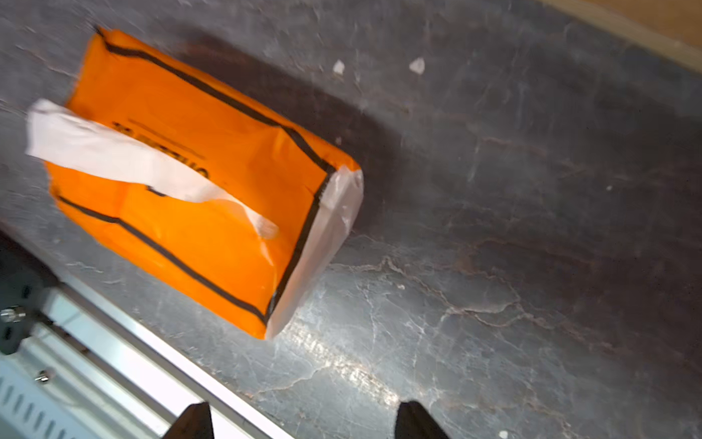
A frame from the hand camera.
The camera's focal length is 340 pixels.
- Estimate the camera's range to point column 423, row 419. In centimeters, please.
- 8.8 cm
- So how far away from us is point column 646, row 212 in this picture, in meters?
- 0.217 m
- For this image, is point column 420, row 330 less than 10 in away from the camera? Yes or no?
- yes
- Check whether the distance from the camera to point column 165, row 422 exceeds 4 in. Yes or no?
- yes
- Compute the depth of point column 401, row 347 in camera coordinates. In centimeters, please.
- 22.0 cm
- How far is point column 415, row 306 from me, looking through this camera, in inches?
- 8.6 in
